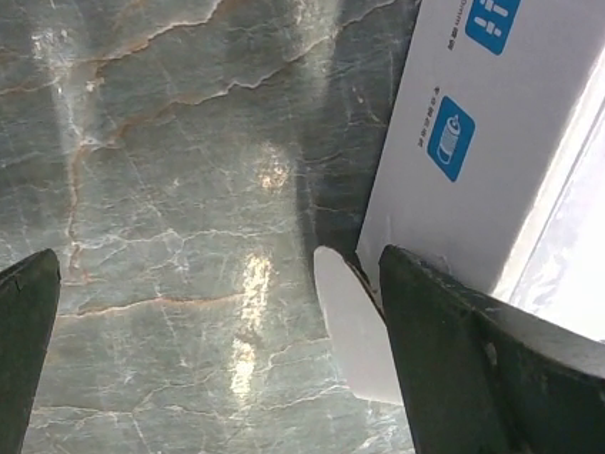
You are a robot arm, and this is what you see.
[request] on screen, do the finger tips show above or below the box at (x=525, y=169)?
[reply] Below
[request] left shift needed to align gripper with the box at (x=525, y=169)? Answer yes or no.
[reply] No
